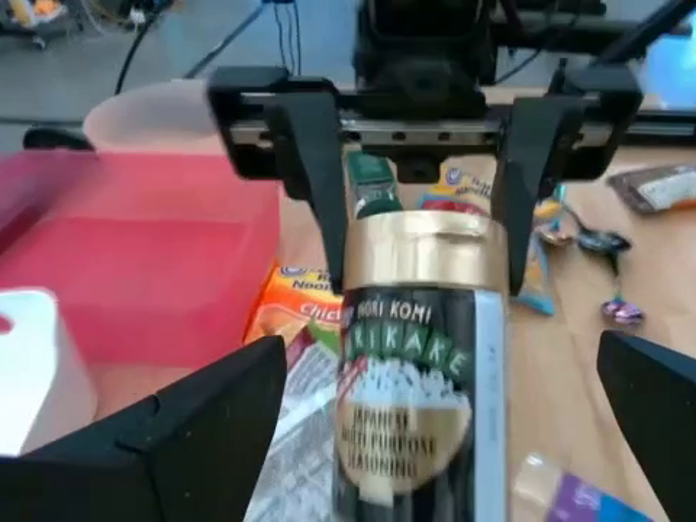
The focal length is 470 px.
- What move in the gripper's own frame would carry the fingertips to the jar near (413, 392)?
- Seen from the gripper's frame, the fingertips reach the jar near (413, 392) by moving 0.005 m to the left, 0.026 m down and 0.019 m forward.
